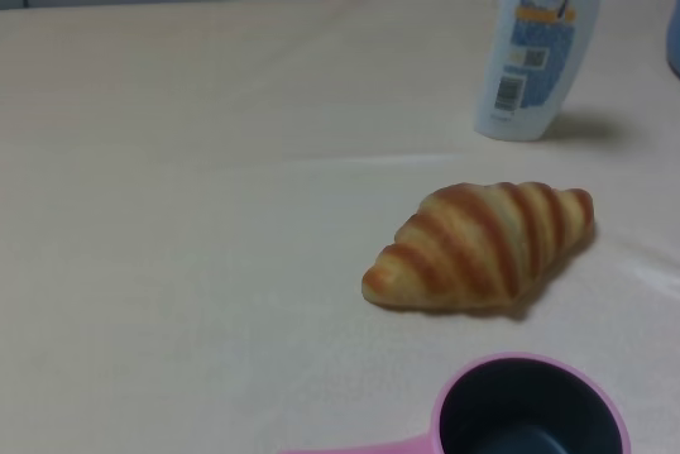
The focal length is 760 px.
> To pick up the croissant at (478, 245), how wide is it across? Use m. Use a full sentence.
In reality, the croissant at (478, 245) is 0.067 m wide.
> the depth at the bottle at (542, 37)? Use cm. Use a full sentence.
In this image, the depth of the bottle at (542, 37) is roughly 44.9 cm.
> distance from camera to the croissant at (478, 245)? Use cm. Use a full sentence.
Seen from the camera, the croissant at (478, 245) lies at a depth of 39.9 cm.
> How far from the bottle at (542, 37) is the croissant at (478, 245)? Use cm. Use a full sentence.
The distance separating the croissant at (478, 245) and the bottle at (542, 37) is roughly 14.2 cm.
